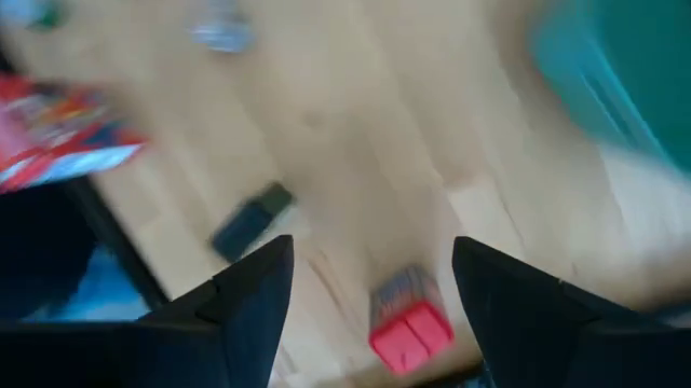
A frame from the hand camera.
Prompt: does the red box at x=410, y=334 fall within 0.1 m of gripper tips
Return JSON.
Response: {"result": false}

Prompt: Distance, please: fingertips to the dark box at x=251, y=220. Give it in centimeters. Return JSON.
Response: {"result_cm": 19.4}

